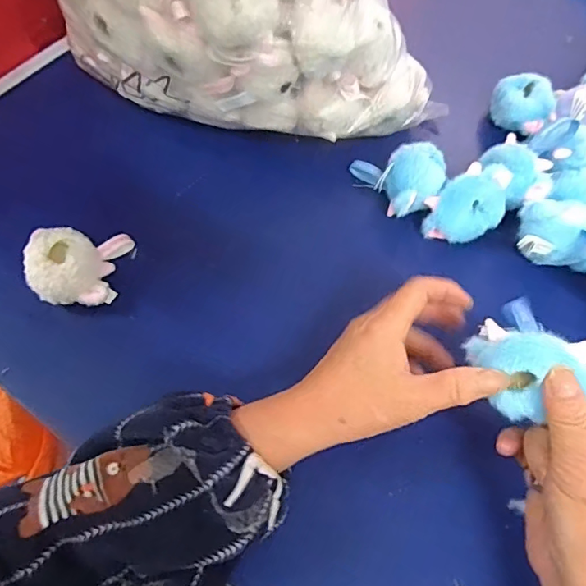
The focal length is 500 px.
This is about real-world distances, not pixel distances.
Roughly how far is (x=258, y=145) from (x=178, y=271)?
15.0cm

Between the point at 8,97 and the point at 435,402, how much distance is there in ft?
1.59

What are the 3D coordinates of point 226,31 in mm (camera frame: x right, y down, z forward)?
(-42, -163, 314)

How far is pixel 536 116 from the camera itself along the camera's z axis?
45.9 centimetres

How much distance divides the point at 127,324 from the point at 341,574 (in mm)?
231

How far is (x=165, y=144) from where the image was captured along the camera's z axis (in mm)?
473

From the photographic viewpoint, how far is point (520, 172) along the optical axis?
0.41m

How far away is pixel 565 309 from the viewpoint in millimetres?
403

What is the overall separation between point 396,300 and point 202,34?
0.21m

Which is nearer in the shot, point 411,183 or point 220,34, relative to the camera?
point 220,34

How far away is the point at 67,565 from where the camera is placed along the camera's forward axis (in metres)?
0.27

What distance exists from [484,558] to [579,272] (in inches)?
9.16

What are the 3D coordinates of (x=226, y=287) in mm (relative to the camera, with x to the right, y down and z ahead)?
(-55, -4, 418)

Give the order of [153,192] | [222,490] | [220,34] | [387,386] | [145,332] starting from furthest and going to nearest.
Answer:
[153,192] > [145,332] > [220,34] > [387,386] > [222,490]

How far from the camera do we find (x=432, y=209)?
41.2cm

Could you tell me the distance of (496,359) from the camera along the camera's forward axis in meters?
0.29

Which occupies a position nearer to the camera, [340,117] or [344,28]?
[344,28]

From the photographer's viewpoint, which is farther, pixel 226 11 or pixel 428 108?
pixel 428 108

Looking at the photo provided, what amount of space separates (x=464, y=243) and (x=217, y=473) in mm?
278

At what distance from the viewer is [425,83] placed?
46.2cm

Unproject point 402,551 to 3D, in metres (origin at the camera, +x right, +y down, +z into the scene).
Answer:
(0.069, 0.162, 0.315)

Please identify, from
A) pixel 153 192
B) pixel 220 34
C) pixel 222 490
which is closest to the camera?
pixel 222 490

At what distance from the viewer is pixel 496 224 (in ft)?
1.34
